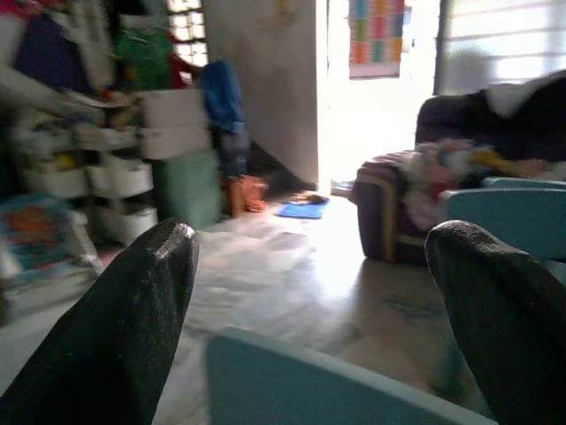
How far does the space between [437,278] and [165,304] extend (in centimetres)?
7.2

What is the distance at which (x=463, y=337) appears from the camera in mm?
87

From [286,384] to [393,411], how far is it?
0.406ft

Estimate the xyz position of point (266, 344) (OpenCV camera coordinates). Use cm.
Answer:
(-2.0, 16.6, 44.3)

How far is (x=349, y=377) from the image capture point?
38.7 cm

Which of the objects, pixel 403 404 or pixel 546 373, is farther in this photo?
pixel 403 404

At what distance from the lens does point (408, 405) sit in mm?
357

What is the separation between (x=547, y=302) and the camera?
0.06 metres

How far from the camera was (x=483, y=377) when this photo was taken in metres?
0.08

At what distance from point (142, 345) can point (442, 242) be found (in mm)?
75

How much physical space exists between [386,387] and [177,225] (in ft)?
1.18

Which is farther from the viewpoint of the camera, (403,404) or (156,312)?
(403,404)

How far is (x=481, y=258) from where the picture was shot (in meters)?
0.08

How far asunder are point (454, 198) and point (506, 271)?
1.03m

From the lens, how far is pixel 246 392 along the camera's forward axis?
0.46 metres

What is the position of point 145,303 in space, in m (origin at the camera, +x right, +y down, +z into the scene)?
(-0.026, 0.017, 0.068)

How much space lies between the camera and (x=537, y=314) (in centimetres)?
6.2

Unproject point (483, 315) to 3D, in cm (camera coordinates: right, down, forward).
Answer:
(4.3, 2.2, 7.6)

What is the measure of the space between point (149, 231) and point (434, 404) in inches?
14.49

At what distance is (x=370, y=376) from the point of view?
386 mm
